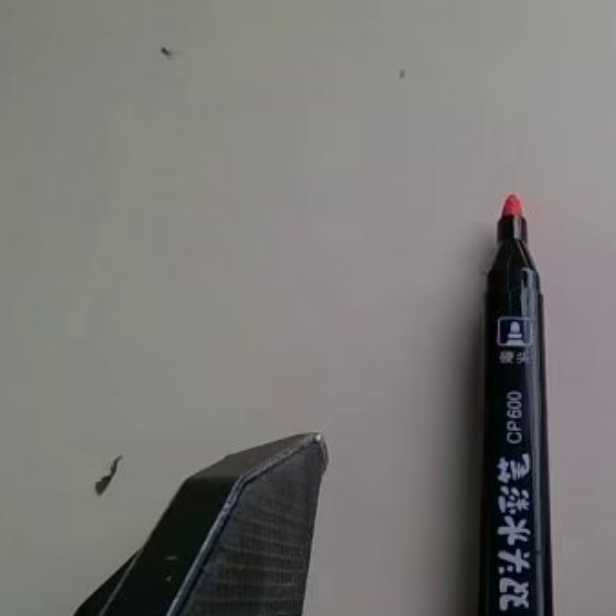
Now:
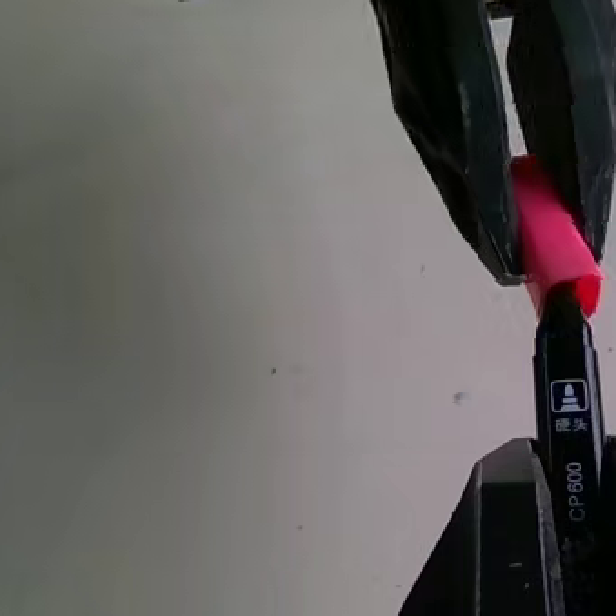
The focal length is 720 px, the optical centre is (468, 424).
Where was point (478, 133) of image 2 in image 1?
moved
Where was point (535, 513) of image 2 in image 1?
on the gripper
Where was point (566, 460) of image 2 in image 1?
on the gripper
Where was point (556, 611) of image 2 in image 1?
on the gripper
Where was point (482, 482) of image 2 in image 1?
on the gripper
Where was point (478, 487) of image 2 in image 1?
on the gripper
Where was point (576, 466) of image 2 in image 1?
on the gripper
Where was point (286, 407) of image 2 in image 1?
out of view
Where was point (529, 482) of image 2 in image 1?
on the gripper
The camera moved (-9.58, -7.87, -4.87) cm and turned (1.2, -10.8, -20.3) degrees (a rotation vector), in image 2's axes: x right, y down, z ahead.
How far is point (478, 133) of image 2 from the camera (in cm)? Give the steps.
In image 1: it moved, so can't triangulate
Depth ≈ 10.9 cm
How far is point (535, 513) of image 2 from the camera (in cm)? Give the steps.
In image 1: it moves with the camera, so can't triangulate
Depth ≈ 7.2 cm
